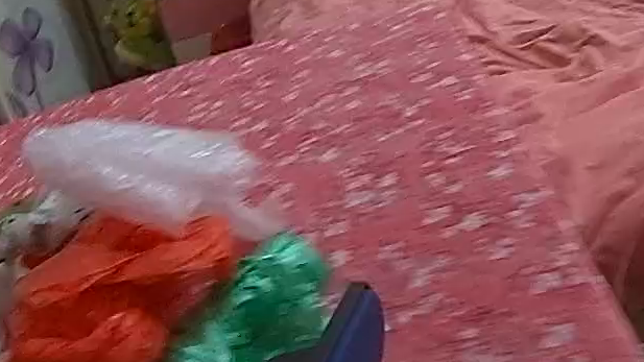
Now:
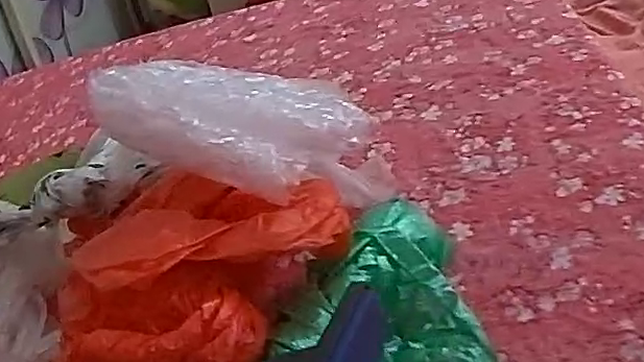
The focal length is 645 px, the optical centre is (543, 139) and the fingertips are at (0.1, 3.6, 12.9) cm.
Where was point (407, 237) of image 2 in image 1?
[289, 262]
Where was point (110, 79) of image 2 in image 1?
[40, 138]
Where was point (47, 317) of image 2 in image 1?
[4, 339]
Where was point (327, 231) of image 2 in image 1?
[208, 257]
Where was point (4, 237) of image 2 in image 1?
out of view
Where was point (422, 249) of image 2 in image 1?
[302, 273]
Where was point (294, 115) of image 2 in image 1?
[189, 163]
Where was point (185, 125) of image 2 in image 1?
[98, 174]
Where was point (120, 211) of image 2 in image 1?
[61, 248]
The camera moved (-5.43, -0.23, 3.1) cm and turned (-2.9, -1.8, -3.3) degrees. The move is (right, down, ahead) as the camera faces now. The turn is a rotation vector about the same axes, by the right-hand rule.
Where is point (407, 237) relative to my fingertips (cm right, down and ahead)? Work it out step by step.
Match in image 1: (289, 262)
Lens distortion: too large to triangulate
Depth by eye ≈ 24.2 cm
Right of the camera ≈ -5.2 cm
Down from the camera ≈ 3.8 cm
From the fingertips = (right, down, depth) - fingertips = (-5.2, 3.8, 24.2) - (0.1, 3.6, 12.9) = (-5.3, 0.2, 11.3) cm
Is that point where the fingertips would close? no
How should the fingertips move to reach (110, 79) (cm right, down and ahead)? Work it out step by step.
Match in image 1: (40, 138)
Lens distortion: too large to triangulate
Depth by eye ≈ 18.1 cm
Right of the camera ≈ -14.6 cm
Down from the camera ≈ -2.0 cm
From the fingertips = (right, down, depth) - fingertips = (-14.6, -2.0, 18.1) - (0.1, 3.6, 12.9) = (-14.7, -5.6, 5.2) cm
Is that point where the fingertips would close? no
